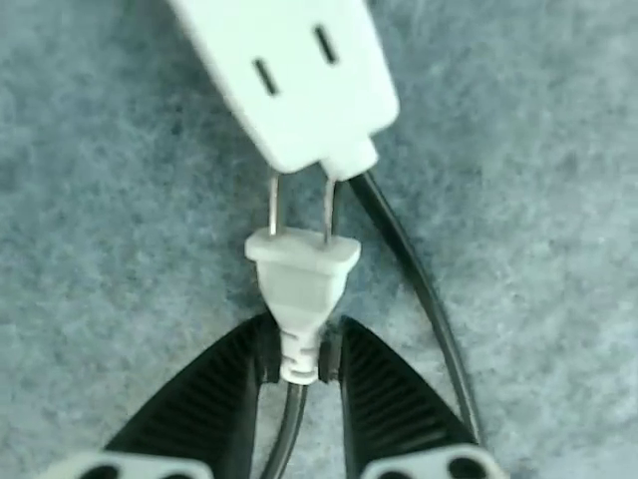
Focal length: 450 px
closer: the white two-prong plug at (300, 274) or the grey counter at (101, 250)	the white two-prong plug
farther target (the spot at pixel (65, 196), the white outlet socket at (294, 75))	the spot at pixel (65, 196)
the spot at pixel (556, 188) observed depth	0.128 metres
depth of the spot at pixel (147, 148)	0.121 metres
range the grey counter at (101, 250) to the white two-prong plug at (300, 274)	0.062 metres
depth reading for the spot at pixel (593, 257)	0.136 metres
